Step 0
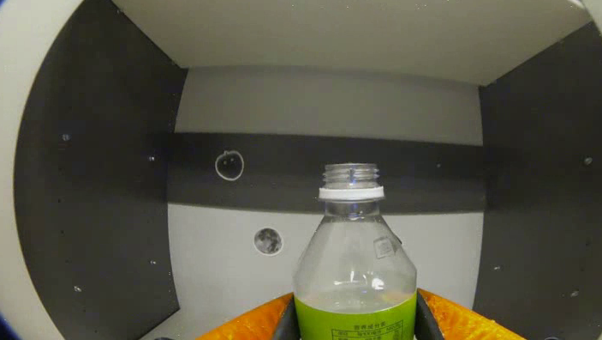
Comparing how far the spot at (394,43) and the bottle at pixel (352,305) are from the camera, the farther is the spot at (394,43).
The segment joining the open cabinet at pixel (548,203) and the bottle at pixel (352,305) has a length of 10 inches.
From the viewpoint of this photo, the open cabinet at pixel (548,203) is 8 inches away.
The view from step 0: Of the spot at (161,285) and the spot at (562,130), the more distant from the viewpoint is the spot at (161,285).
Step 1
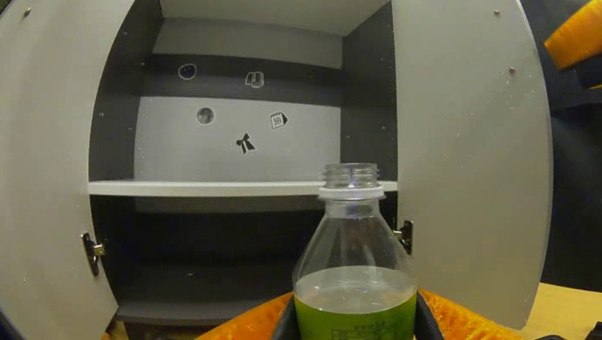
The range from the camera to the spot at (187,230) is 22 inches.
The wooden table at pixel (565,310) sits 12 inches from the camera.
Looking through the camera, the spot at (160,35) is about 19 inches away.
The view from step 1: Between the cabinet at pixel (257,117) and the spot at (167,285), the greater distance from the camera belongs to the cabinet at pixel (257,117).
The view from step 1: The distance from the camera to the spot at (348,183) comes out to 5 inches.
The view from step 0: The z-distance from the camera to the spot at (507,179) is 11 inches.
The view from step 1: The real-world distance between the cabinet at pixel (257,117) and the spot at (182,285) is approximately 16 inches.
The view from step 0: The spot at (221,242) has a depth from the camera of 14 inches.
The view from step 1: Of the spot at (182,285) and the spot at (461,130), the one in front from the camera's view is the spot at (461,130).
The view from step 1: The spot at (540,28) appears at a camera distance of 26 inches.
